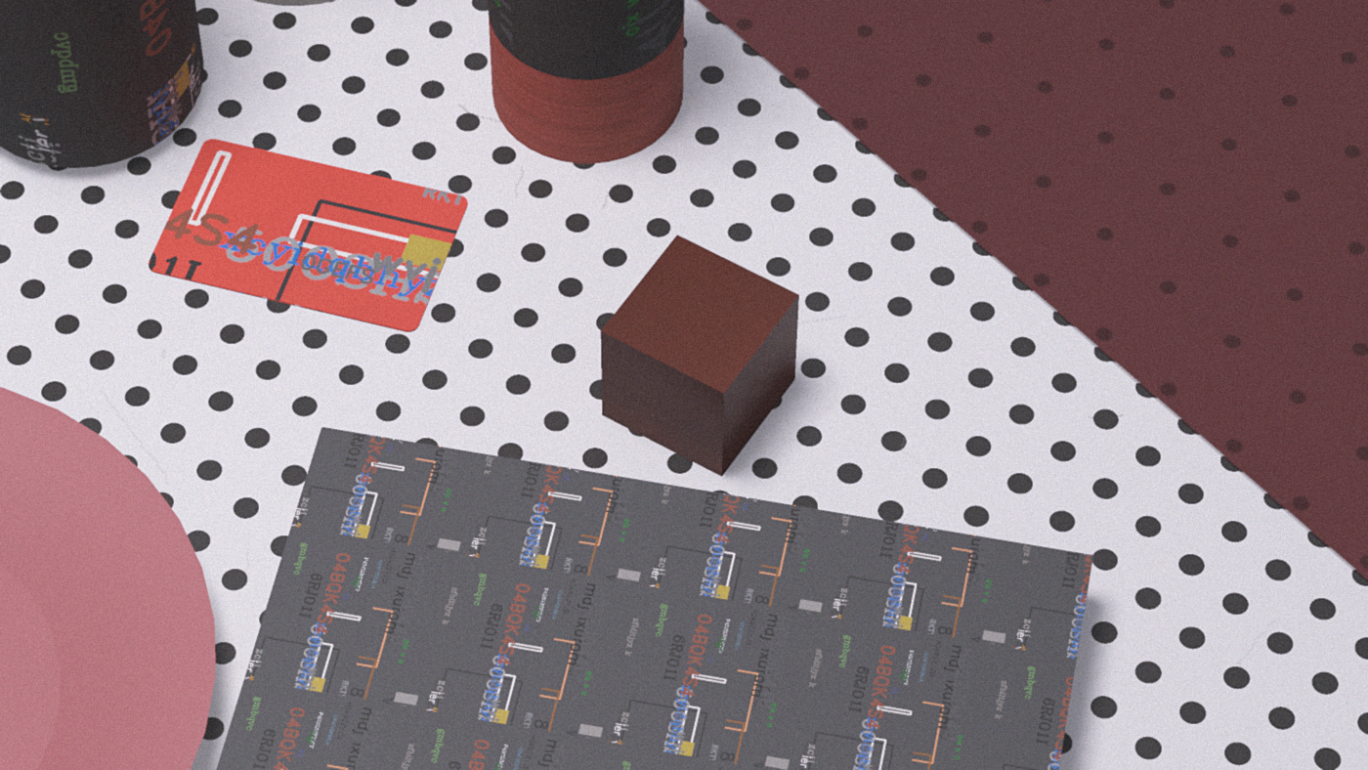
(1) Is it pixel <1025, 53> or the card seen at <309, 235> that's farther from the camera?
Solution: Pixel <1025, 53>
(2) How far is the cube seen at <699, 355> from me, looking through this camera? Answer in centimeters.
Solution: 113.9cm
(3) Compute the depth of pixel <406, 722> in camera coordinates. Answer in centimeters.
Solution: 108.9cm
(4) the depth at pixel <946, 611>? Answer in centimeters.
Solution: 111.1cm
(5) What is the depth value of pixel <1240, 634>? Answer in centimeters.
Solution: 113.4cm
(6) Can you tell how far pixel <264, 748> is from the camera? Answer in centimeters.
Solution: 108.4cm
